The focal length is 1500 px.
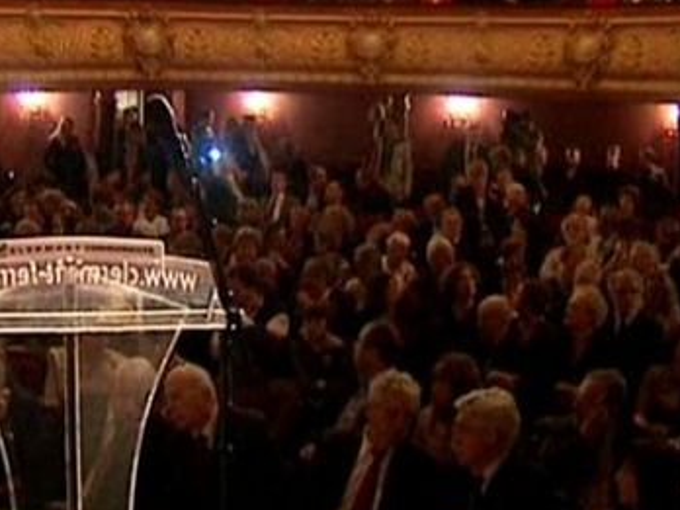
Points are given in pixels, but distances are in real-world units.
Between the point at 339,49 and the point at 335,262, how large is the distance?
709cm

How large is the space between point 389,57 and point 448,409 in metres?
10.1

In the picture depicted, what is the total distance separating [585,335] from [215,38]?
9316mm

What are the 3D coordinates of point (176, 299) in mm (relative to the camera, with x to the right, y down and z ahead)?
(-246, 68, 2272)

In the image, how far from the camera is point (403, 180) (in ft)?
49.6

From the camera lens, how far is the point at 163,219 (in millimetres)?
9904

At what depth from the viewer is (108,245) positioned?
2.22 meters

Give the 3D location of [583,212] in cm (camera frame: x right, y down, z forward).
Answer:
(147, -26, 898)

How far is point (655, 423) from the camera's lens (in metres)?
5.07

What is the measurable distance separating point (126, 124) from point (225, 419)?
44.0 feet

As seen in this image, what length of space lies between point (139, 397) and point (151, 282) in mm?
594

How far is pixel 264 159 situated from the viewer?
592 inches

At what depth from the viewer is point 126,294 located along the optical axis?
2.18 meters

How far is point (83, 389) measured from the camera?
287 cm

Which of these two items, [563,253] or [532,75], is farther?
[532,75]

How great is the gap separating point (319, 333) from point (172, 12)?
901 cm

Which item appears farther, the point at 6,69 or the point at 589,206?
the point at 6,69

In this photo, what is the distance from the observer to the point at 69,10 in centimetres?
1405

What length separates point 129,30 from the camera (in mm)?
14511

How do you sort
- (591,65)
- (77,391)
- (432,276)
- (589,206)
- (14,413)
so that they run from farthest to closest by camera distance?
(591,65)
(589,206)
(432,276)
(14,413)
(77,391)

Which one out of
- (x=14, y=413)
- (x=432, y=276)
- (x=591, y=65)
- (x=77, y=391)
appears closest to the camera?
(x=77, y=391)

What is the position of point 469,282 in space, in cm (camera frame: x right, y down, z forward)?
(60, 13, 691)

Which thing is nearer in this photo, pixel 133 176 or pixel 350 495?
pixel 350 495
